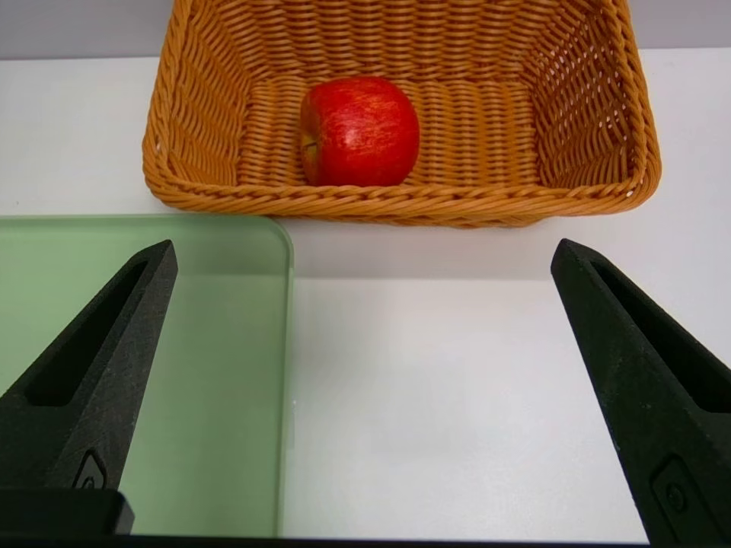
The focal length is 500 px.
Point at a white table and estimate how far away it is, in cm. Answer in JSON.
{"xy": [437, 396], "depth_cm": 31.8}
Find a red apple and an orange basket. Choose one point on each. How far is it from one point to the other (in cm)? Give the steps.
Red apple: pixel (360, 131), depth: about 29.1 cm
Orange basket: pixel (194, 129), depth: about 33.2 cm
Gap across the image: about 10.9 cm
Depth gap = 33.2 - 29.1 = 4.1 cm
Straight-line distance = sqrt(gap across the image^2 + depth gap^2) = sqrt(10.9^2 + 4.1^2) = 11.6 cm
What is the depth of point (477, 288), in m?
0.34
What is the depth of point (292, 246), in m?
0.35
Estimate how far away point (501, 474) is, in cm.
29.9
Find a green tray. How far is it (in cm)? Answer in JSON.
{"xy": [57, 259], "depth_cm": 36.7}
